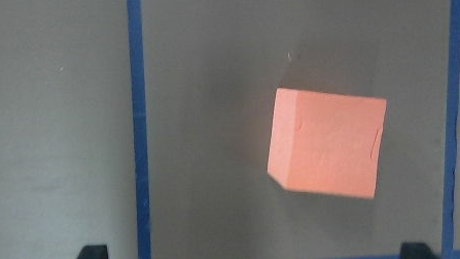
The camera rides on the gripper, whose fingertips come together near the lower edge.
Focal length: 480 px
Prompt: would 3 inches of forward travel leave the gripper short of the orange block at (325,141)
Reply YES or NO.
Response: YES

Prompt: Sideways distance, fingertips to the orange block at (325,141)? Use inches.
Response: right 2.1 inches

